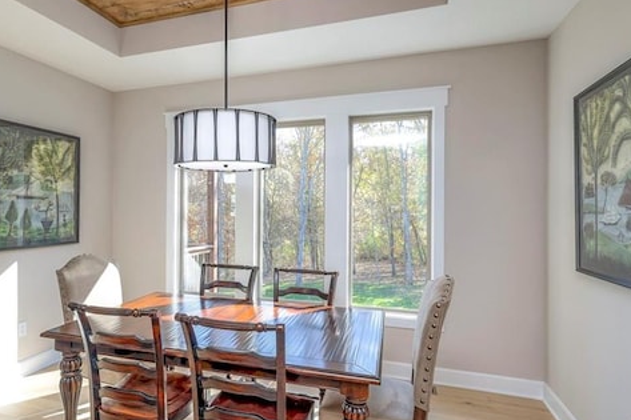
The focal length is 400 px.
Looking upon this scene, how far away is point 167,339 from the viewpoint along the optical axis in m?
1.90

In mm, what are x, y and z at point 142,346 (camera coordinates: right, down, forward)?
(-745, 583, 1656)

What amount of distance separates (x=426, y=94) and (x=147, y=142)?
8.62ft

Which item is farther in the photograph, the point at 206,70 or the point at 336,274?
the point at 206,70

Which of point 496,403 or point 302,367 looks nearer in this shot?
point 302,367

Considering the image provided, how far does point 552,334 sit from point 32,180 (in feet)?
13.3

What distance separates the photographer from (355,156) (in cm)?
350

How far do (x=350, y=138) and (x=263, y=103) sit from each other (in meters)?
0.85

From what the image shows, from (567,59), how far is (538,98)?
402mm

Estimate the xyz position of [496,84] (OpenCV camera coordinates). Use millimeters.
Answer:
(1332, -935, 3146)

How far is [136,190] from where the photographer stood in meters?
3.90

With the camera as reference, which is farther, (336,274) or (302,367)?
(336,274)

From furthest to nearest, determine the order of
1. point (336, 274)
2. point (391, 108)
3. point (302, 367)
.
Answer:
point (391, 108) > point (336, 274) > point (302, 367)

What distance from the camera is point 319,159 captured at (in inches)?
140

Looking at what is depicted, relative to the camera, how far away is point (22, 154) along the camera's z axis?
2927 mm

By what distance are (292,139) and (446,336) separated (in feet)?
6.75

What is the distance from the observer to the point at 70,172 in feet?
11.1

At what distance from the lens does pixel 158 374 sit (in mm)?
1687

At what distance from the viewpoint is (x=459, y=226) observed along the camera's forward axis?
10.6 ft

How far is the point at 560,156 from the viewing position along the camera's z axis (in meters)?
2.84

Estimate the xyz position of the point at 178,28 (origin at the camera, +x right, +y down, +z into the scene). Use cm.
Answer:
(-107, -140, 300)

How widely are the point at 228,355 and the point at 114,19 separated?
282 centimetres

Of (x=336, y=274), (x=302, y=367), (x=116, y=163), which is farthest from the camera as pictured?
(x=116, y=163)
